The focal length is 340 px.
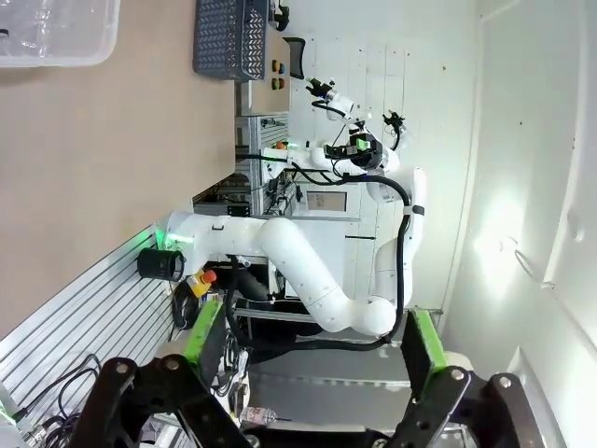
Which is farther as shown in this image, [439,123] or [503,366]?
[439,123]

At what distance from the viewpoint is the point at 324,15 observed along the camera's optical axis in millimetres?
3024

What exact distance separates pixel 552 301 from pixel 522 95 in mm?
1767

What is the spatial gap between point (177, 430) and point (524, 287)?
106.25 inches

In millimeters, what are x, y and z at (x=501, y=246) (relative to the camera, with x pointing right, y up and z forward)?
(1862, -165, 2727)

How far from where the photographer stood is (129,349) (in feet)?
2.489

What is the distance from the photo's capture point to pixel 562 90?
183.3 centimetres

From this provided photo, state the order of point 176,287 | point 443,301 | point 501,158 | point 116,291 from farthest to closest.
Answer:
point 443,301, point 501,158, point 176,287, point 116,291

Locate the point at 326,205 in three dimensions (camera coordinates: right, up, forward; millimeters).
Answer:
(244, 200, 2912)

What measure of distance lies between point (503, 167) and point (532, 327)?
58.54 inches

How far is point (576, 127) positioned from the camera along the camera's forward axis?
171.1 centimetres

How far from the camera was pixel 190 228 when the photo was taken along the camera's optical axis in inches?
36.78

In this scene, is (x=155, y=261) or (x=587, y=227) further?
(x=587, y=227)

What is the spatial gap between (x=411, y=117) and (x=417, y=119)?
0.205ft

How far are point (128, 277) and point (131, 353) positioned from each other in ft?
0.659

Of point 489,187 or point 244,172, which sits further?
point 489,187

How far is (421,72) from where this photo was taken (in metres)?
3.083

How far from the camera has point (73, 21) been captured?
33.5cm

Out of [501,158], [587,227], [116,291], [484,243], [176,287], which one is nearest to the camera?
[116,291]

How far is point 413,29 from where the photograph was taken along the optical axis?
9.691 feet

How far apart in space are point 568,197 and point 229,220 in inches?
90.30

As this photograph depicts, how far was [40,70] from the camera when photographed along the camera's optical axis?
0.305 m

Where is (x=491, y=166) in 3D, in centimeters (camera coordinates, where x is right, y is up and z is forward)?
(193.5, 62.6, 299.0)
